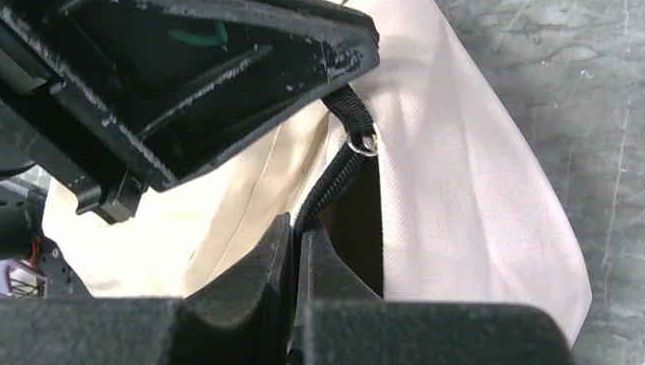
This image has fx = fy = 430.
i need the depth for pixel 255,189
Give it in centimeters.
27.5 cm
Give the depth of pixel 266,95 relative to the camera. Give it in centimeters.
13.9 cm
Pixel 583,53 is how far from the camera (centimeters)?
23.0 cm
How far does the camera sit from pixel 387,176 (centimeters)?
14.5 cm
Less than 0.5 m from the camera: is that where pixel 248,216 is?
Yes
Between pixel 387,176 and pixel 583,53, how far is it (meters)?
0.161 m
